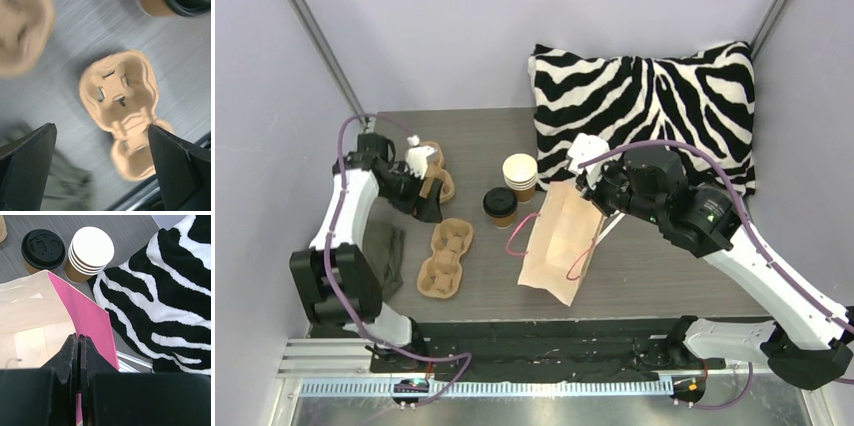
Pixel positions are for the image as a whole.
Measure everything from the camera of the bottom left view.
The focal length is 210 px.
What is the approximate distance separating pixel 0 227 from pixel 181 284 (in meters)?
0.409

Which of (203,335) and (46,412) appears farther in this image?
(203,335)

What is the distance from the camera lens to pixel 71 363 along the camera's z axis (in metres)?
0.090

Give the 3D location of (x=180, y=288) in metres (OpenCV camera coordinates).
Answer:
(0.152, -0.066, 0.437)

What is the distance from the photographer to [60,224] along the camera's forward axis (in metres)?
0.532

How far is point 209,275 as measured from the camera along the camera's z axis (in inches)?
16.62

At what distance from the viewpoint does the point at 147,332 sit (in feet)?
1.624

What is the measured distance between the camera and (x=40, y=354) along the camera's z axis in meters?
0.405

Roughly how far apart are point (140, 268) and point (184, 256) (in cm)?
9.6

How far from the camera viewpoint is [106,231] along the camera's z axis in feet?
1.936

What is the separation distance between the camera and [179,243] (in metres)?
0.446

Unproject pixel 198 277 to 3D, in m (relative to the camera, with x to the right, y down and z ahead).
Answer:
(0.184, -0.086, 0.425)

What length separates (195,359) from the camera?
17.81 inches

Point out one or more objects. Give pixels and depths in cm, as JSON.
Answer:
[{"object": "zebra-striped pillow", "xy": [189, 294], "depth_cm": 43.3}, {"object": "black lid", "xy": [43, 246], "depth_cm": 39.5}]

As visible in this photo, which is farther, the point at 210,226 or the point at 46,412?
the point at 210,226

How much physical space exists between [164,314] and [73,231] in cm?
32.3

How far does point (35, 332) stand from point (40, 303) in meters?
0.195

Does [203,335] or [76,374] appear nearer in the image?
[76,374]
